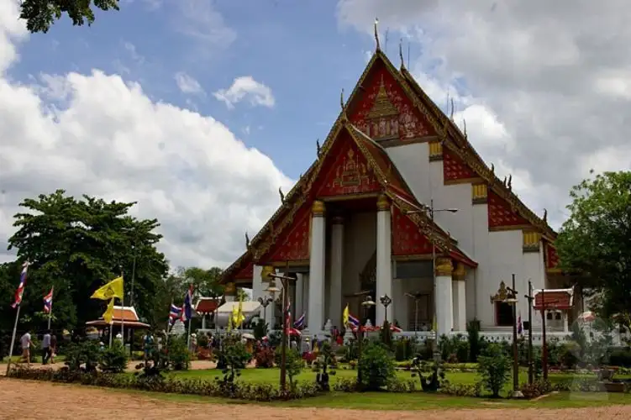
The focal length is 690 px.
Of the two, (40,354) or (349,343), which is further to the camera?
(40,354)

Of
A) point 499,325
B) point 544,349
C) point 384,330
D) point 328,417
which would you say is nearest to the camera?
point 328,417

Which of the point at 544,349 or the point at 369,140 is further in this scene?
the point at 369,140

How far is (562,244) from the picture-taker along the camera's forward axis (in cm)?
1956

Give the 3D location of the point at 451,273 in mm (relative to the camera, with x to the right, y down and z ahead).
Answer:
(5482, 2555, 27828)

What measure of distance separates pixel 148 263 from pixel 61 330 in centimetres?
706

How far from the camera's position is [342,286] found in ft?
106

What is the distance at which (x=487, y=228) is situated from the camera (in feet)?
100

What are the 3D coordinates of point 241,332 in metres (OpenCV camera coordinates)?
(-3.34, 5.52, 31.20)

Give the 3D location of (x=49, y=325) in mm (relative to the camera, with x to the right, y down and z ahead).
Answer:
(-13077, 5690, 34031)

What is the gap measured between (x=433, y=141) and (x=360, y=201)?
5018mm

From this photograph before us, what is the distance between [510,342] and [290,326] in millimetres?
9059

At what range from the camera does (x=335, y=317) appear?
31641 millimetres

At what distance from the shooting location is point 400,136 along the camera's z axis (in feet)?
111

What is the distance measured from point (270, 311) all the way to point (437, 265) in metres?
8.47

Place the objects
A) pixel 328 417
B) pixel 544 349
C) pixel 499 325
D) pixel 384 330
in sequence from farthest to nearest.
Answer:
pixel 499 325 > pixel 384 330 > pixel 544 349 > pixel 328 417

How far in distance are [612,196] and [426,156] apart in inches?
590

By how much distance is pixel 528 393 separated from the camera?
14258 millimetres

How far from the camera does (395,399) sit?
13844mm

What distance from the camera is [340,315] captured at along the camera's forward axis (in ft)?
104

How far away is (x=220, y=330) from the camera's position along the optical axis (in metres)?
34.2

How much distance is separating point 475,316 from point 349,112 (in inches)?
482
